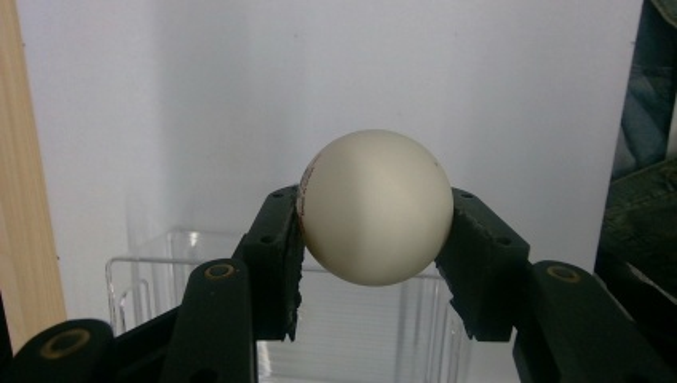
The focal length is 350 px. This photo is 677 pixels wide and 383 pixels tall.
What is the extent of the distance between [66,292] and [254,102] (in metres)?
0.283

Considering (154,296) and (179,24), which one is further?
(154,296)

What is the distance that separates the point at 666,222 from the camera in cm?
38.4

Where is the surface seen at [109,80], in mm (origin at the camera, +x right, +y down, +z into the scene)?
(-201, -98, 302)

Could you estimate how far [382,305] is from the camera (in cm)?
32.1

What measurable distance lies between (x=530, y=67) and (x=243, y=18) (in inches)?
9.10

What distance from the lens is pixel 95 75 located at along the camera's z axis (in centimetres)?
30.2

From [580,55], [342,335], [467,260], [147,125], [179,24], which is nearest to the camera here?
[467,260]

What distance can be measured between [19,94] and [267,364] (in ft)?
1.139

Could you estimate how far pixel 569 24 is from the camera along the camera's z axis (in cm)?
25.8

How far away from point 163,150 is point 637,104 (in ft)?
1.534

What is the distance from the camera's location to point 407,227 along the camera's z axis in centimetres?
7.0

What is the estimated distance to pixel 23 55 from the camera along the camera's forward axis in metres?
0.305

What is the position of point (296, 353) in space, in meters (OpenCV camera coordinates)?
(-0.042, 0.160, 0.342)

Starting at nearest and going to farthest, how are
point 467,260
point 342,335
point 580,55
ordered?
point 467,260 < point 580,55 < point 342,335

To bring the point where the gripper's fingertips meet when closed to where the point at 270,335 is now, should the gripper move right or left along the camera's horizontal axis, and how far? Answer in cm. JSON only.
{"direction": "left", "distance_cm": 2.4}

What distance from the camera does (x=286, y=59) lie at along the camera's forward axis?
0.284 metres

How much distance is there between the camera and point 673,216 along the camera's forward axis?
1.227ft

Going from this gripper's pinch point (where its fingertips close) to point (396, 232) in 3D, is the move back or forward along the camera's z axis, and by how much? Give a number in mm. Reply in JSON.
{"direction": "back", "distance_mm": 44}

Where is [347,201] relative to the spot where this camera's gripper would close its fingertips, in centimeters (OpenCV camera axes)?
(-0.8, -0.5, -4.2)

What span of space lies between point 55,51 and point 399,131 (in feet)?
1.010

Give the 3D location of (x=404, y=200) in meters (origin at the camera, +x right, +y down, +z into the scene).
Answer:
(0.013, 0.002, 0.070)

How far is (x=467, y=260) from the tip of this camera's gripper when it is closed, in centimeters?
4.6

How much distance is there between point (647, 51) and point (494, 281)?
0.429 metres

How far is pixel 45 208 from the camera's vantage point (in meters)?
0.338

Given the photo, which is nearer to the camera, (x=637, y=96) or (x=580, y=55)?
(x=580, y=55)

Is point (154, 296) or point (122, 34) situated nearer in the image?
point (122, 34)
